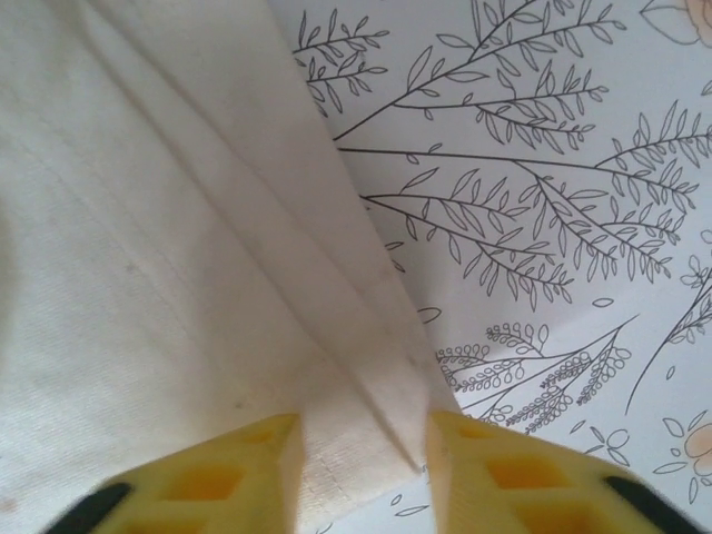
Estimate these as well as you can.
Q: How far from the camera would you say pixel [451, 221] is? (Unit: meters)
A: Roughly 0.096 m.
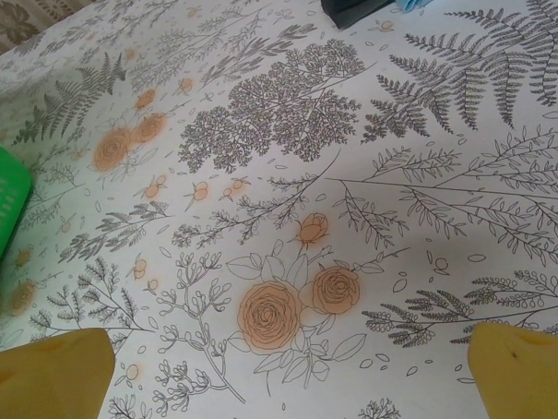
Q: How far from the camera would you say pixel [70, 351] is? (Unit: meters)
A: Roughly 0.079 m.
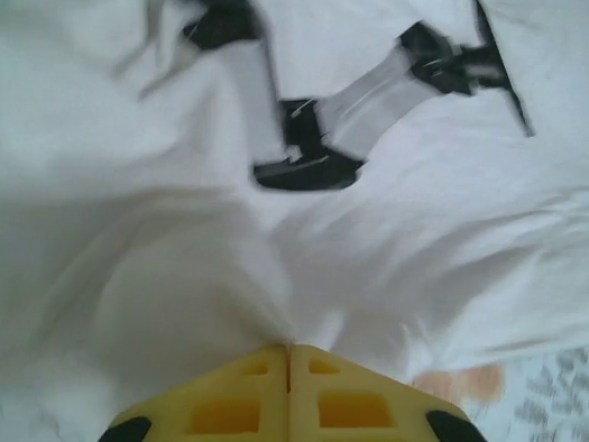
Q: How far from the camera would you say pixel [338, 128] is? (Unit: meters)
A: Roughly 0.278 m.
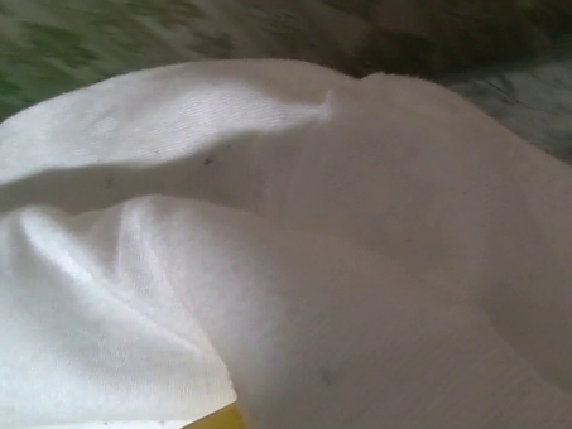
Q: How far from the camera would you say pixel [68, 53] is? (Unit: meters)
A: Roughly 0.487 m.
